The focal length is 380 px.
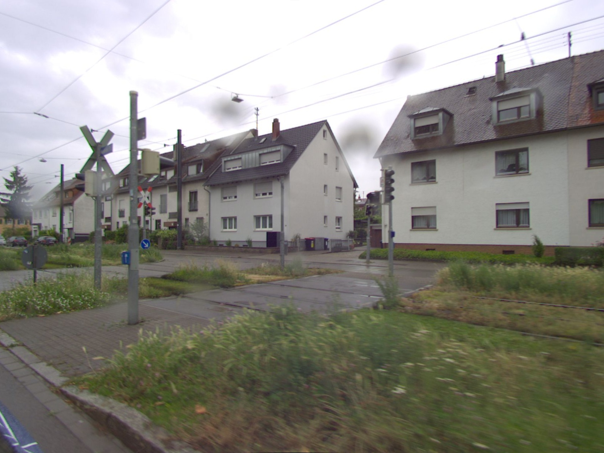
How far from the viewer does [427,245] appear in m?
22.9

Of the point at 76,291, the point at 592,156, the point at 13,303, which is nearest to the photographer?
the point at 13,303

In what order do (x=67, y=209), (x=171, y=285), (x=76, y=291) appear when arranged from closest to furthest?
(x=76, y=291) → (x=171, y=285) → (x=67, y=209)

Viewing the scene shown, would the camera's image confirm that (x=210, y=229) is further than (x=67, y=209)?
No

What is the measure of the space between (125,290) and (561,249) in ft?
54.4

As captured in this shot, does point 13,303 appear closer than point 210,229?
Yes

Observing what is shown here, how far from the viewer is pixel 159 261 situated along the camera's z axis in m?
21.3

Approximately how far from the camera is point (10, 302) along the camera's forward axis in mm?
6874

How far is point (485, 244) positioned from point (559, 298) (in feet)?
43.3

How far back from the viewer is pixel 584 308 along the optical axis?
7319mm

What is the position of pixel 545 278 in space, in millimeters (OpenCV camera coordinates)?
(5770, 1199, 9018)

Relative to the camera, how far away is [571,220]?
60.2 feet

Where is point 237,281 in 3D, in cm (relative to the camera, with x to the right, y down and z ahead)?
(-189, 156, 1095)

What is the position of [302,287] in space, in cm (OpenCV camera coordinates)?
(1, 172, 1094)

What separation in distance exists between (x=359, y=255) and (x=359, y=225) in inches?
1253

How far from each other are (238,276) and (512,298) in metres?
7.20

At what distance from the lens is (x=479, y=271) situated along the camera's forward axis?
10.6 meters

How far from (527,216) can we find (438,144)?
611 cm

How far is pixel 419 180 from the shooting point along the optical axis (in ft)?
76.8

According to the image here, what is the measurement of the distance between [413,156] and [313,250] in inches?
464

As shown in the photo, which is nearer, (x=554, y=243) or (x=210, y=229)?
(x=554, y=243)

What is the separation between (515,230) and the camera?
783 inches

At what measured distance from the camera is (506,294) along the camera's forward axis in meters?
8.90
